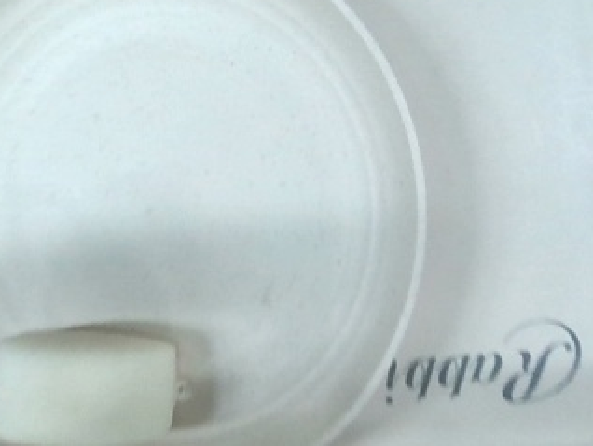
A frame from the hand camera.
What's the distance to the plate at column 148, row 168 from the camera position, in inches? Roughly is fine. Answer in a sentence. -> The plate at column 148, row 168 has a depth from the camera of 10 inches.
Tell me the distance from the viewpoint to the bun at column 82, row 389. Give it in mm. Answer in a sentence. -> Relative to the camera, the bun at column 82, row 389 sits at a depth of 246 millimetres.
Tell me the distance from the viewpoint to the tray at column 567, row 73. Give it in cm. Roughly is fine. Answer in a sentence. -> From the viewpoint of this photo, the tray at column 567, row 73 is 23 centimetres away.
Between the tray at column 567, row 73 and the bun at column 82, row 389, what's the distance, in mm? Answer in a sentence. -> The vector from the tray at column 567, row 73 to the bun at column 82, row 389 has a length of 192 millimetres.
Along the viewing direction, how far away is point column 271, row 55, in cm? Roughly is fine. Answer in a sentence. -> The distance from the camera to point column 271, row 55 is 25 centimetres.
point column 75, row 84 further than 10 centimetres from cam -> Yes.
